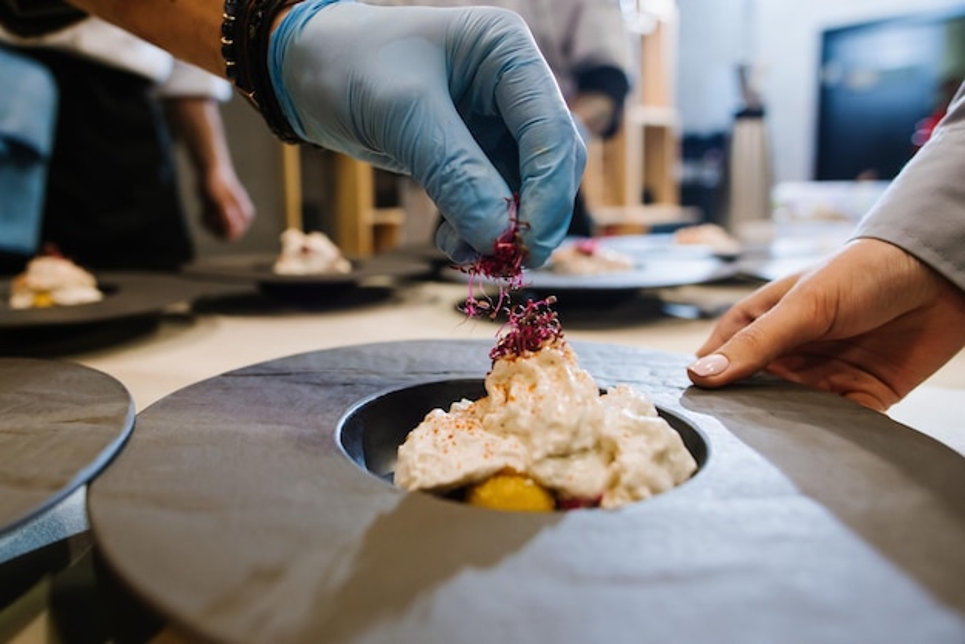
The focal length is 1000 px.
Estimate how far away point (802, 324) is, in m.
0.659
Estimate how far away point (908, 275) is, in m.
0.673
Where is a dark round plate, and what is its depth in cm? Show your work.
Position in the image: (304, 284)
Edges: (184, 271), (427, 268)
Apparent span = sqrt((427 - 184)^2 + (271 - 268)^2) = 243 px
Physical span: about 27.5 cm
Depth = focal length * physical span / apparent span = 1000 * 27.5 / 243 = 113.2 cm
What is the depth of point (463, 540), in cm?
43.8
